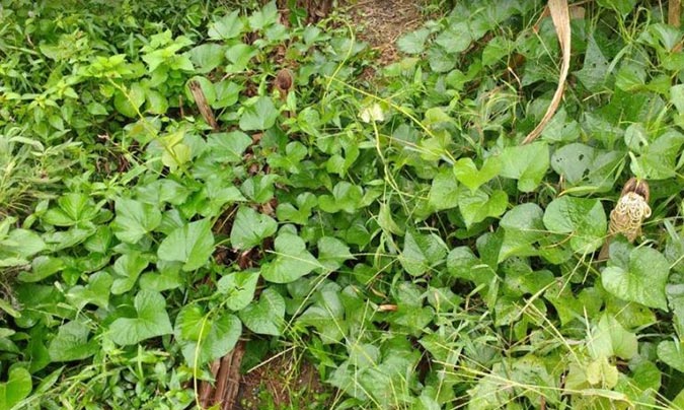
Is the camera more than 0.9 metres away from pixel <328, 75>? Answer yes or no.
Yes
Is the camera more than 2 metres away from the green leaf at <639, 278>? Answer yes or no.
No
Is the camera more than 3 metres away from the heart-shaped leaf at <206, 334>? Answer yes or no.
No
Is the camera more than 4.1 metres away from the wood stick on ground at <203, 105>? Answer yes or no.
No
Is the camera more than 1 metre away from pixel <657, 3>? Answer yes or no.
Yes
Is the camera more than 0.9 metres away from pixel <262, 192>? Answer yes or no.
Yes
